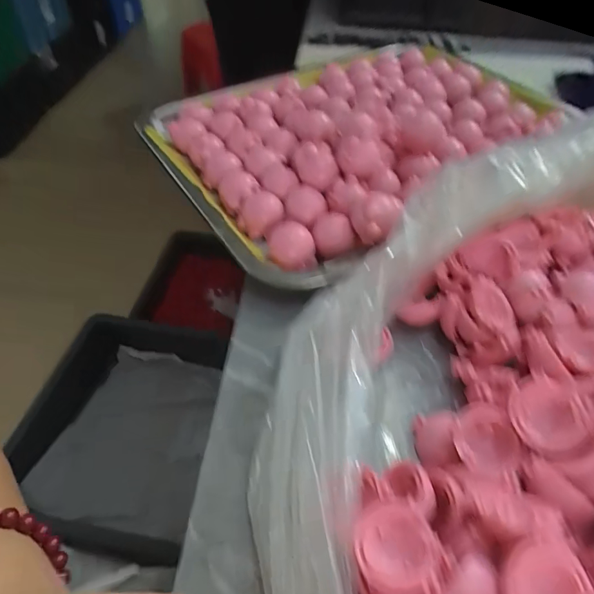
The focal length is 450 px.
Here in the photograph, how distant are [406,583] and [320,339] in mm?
112

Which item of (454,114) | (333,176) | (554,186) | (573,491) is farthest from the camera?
(454,114)

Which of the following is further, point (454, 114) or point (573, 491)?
point (454, 114)

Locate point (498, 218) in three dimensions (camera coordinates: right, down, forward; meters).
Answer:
(0.120, -0.047, 0.265)

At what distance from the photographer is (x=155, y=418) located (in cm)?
93.8

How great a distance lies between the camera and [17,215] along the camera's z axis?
4.672 feet

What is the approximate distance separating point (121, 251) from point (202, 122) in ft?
3.799

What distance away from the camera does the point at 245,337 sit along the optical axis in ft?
0.862

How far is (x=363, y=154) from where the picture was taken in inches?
12.12

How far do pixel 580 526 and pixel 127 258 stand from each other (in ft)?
4.706

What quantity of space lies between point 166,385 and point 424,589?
2.817 ft

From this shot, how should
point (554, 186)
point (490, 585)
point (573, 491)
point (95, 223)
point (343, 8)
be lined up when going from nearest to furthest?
point (490, 585) → point (573, 491) → point (554, 186) → point (343, 8) → point (95, 223)

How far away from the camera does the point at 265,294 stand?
0.905 ft

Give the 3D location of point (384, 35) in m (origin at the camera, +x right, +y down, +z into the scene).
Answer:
(0.118, -0.354, 0.605)

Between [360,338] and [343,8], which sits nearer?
[360,338]

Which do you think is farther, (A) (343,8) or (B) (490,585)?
(A) (343,8)

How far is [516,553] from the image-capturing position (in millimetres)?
149

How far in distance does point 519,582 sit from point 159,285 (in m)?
1.216

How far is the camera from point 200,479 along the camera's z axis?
209mm

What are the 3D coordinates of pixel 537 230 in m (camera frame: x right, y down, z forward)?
(0.148, -0.041, 0.275)

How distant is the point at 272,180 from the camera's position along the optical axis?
33.0 centimetres

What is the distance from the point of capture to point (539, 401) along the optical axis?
19.4 cm

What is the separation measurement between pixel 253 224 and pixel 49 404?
0.833 metres
